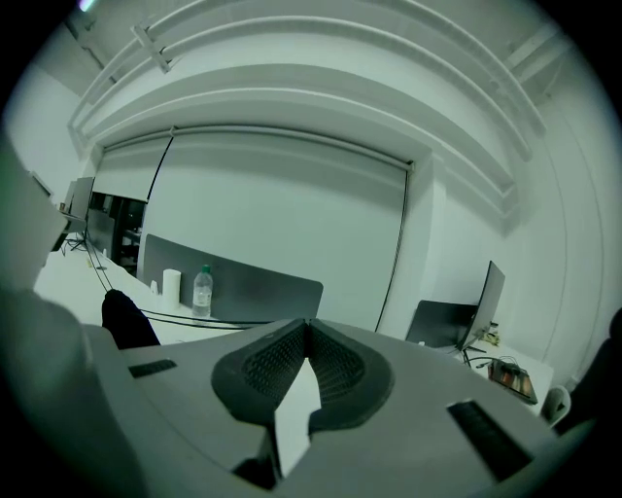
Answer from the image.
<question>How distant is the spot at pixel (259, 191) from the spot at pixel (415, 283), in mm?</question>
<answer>About 931mm.</answer>
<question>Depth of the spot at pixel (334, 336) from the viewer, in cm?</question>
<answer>The camera is 8.0cm from the spot at pixel (334, 336).</answer>
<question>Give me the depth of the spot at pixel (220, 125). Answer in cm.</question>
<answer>About 73.0cm.</answer>
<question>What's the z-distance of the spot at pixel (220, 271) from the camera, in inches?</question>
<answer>The depth is 18.6in.</answer>
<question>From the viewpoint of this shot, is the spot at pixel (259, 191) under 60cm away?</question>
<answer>no</answer>
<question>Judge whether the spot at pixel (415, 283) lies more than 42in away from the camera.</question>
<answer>no</answer>
